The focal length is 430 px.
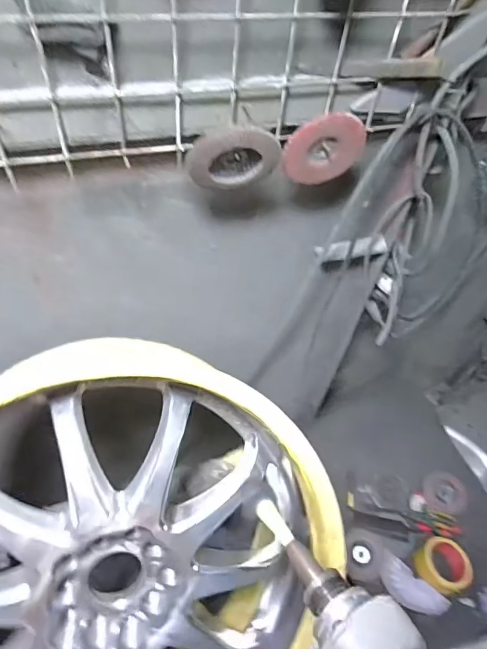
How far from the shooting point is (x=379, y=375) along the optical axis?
109.3 centimetres

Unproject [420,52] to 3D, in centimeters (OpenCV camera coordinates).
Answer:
(18.0, -27.6, 43.2)

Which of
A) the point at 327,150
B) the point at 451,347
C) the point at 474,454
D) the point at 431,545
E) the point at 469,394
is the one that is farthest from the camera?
the point at 469,394

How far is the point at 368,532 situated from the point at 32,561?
27.13 inches

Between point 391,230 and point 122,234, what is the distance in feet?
1.324

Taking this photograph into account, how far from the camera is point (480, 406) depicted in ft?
4.958

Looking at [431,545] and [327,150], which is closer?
[327,150]

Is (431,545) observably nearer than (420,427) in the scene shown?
Yes

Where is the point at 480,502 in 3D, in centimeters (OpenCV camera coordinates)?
(54.0, 40.6, 97.4)

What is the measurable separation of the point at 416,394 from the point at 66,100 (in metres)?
0.993

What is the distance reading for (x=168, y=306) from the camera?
635mm

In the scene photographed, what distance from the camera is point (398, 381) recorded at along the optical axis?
1.086 m

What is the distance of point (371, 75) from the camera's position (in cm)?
43.3

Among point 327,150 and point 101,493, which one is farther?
point 327,150

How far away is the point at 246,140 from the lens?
406 millimetres

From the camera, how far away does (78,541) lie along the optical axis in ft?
1.322

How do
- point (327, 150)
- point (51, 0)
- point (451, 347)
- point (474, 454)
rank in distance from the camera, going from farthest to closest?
1. point (451, 347)
2. point (474, 454)
3. point (327, 150)
4. point (51, 0)

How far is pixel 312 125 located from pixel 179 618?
521 mm

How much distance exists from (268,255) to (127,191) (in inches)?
8.91

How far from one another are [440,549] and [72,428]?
2.539ft

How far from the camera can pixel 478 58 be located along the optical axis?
0.450m

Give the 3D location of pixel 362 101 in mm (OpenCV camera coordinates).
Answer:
(128, -240, 459)

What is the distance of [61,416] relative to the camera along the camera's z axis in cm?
41.7
